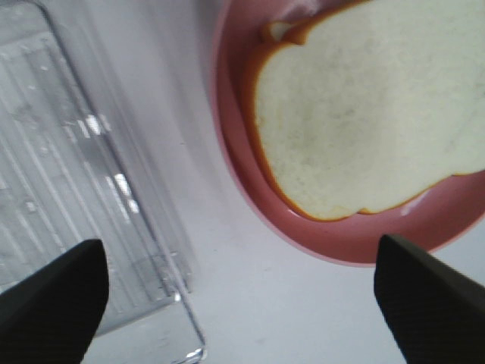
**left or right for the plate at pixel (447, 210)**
right

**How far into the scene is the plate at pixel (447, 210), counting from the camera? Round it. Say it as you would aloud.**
ten inches

